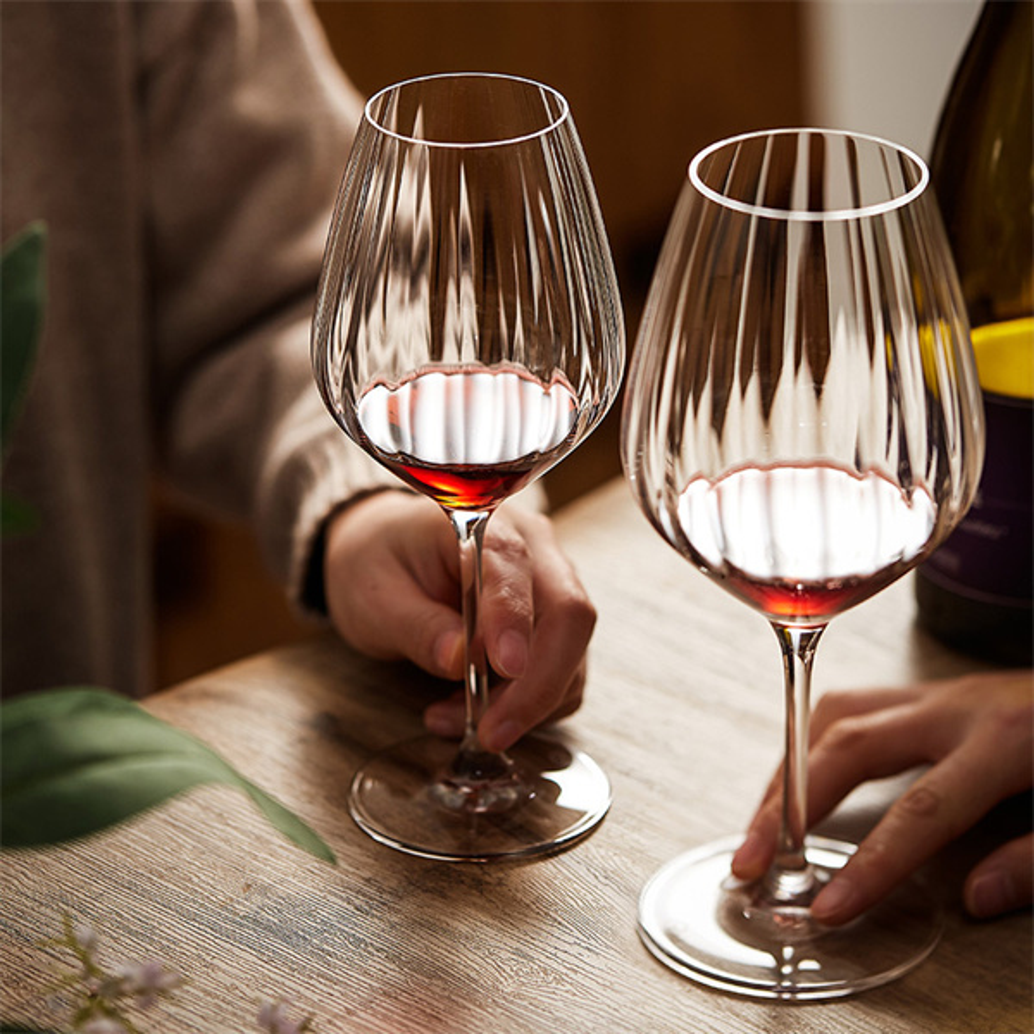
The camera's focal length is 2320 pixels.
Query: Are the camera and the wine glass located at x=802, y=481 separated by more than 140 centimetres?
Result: nope
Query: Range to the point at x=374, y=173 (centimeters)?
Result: around 66.8 centimetres
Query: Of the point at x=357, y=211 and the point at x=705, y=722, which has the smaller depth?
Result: the point at x=357, y=211
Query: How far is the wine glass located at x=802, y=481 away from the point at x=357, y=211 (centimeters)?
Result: around 15.1 centimetres
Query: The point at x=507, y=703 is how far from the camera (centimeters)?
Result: around 76.7 centimetres
